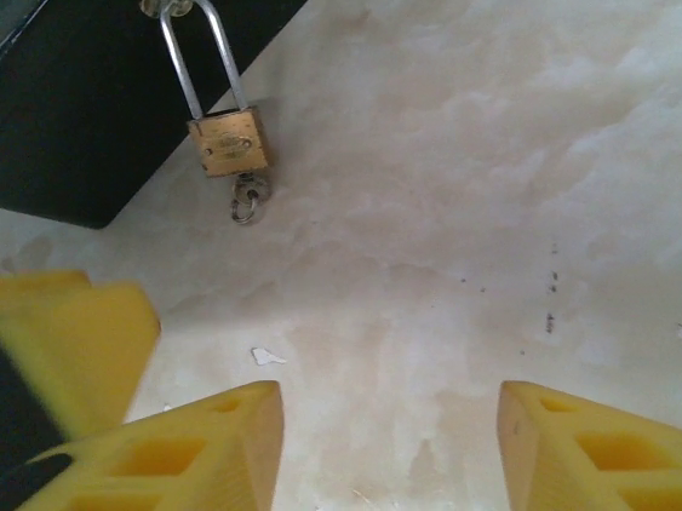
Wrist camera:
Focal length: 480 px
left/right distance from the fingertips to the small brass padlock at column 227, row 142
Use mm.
67 left
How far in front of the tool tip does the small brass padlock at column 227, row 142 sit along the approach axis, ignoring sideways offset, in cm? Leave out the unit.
12.6
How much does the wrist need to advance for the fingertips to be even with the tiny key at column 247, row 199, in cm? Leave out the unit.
13.2
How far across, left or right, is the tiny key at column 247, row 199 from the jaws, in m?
0.064 left
